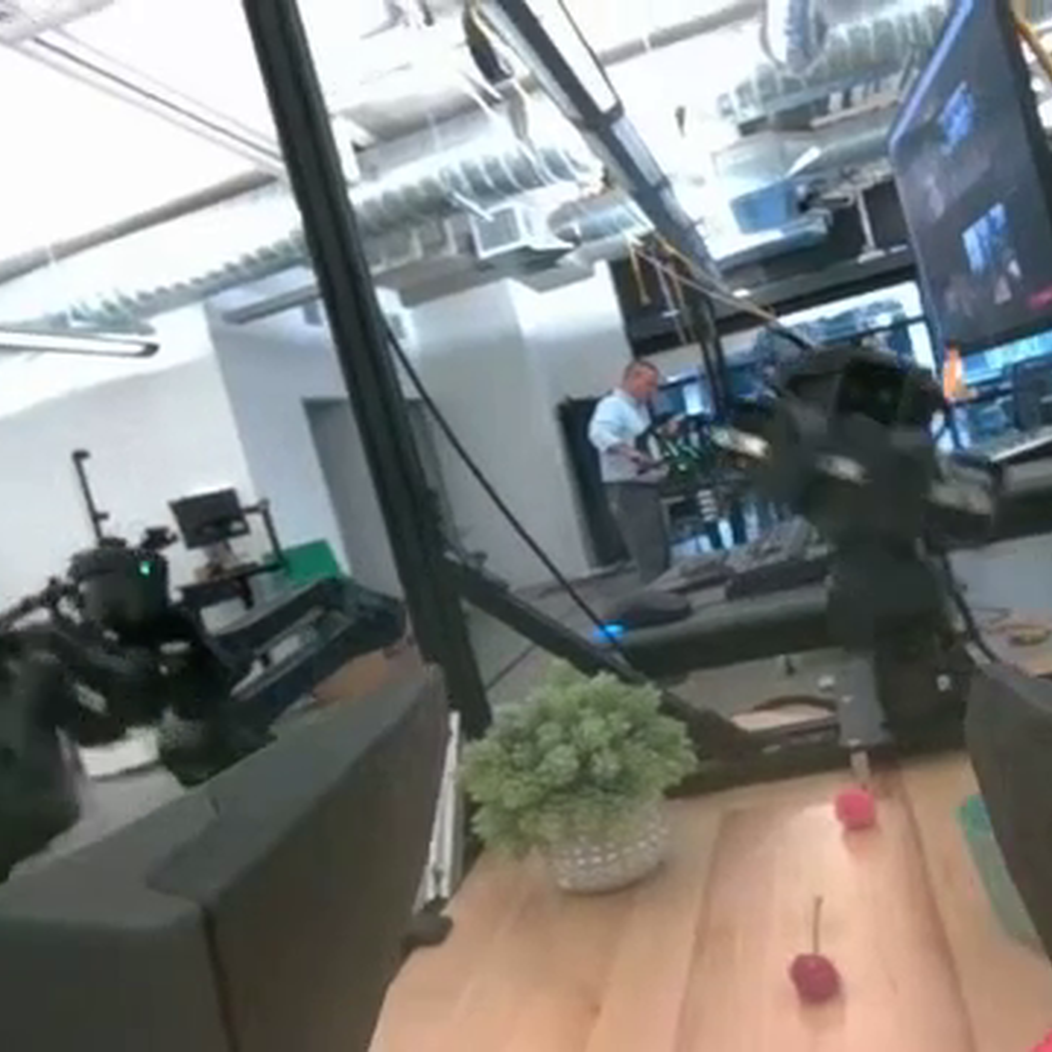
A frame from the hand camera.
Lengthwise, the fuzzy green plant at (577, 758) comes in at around 5.8 in.
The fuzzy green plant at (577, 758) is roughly 4.1 in across.
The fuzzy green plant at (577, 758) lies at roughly 23.3 in from the camera.
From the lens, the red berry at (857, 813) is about 24.7 in away.
